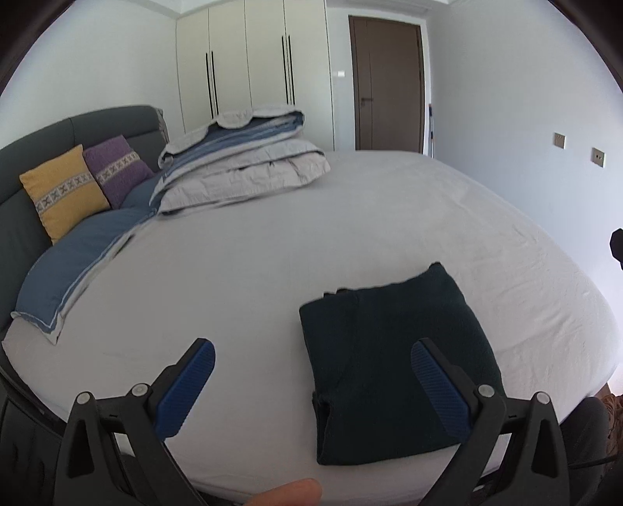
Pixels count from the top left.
### What depth does the camera see the spot at <446, 192> at? Tell me briefly.
From where the picture was taken, the spot at <446, 192> is about 0.752 meters away.

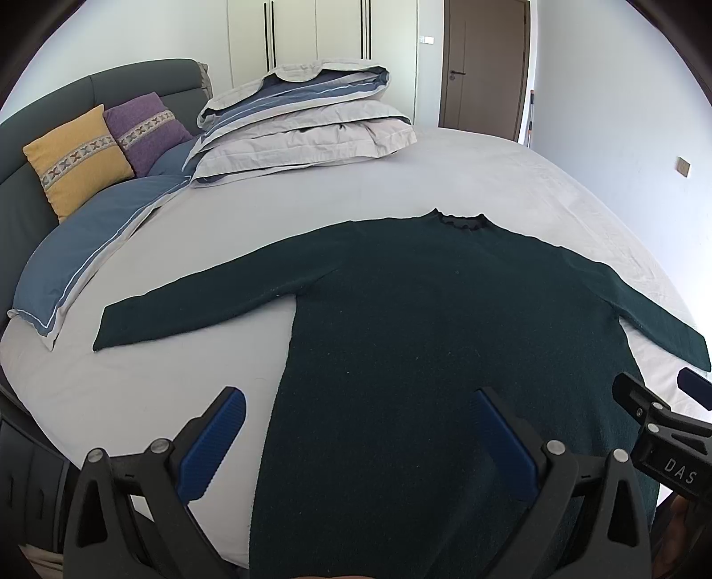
### What depth does the camera see the spot at <548, 121> at? Tell me briefly.
From where the picture was taken, the spot at <548, 121> is about 1.614 meters away.

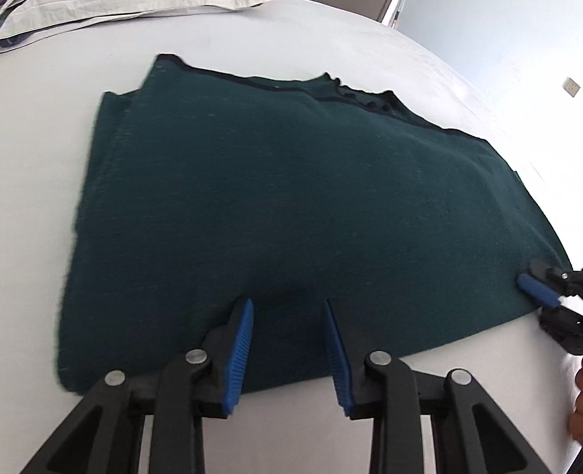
### What depth does the camera see the spot at <140, 314> at? Tell me briefly.
From where the picture was taken, the spot at <140, 314> is about 0.103 meters away.

